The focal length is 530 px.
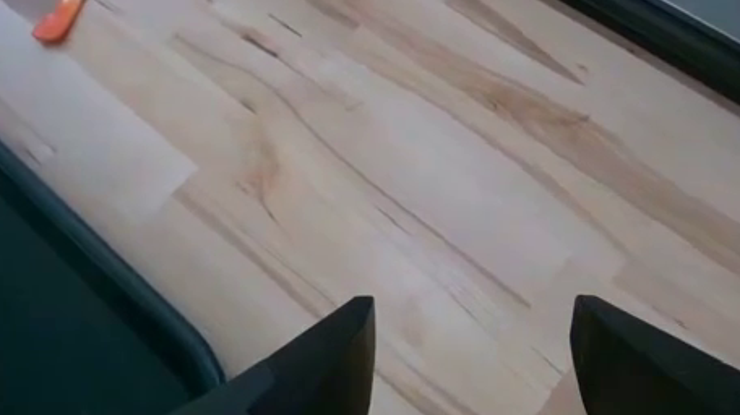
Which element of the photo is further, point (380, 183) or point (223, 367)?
point (380, 183)

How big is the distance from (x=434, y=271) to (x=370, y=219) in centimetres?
4.3

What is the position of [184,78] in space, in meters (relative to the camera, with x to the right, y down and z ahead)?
(-0.109, -0.076, 0.331)

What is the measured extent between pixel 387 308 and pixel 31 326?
6.73 inches

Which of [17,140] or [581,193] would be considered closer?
[581,193]

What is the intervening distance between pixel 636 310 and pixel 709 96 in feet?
0.47

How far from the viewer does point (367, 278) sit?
0.27 metres

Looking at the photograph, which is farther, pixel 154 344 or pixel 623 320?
pixel 154 344

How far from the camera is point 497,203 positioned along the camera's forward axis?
0.28m

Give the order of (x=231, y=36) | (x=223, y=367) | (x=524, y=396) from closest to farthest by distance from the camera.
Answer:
(x=524, y=396) → (x=223, y=367) → (x=231, y=36)

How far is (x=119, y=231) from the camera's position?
29.0cm

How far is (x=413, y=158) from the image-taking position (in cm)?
29.3

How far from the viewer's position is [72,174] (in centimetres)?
30.8

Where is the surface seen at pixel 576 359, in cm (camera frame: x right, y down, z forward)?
(4.1, 3.0, 10.0)

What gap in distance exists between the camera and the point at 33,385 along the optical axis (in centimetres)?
25.7

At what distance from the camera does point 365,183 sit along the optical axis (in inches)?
11.35

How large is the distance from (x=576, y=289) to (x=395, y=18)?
0.653ft

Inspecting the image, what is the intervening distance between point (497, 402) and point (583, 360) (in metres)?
0.15

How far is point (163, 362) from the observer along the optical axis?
255 mm

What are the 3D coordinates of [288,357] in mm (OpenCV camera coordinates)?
(-12, 22, 80)

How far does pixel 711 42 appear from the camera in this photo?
29.2 centimetres

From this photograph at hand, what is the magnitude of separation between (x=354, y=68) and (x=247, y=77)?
0.208 ft

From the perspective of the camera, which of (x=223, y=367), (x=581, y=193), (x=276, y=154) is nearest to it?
(x=223, y=367)
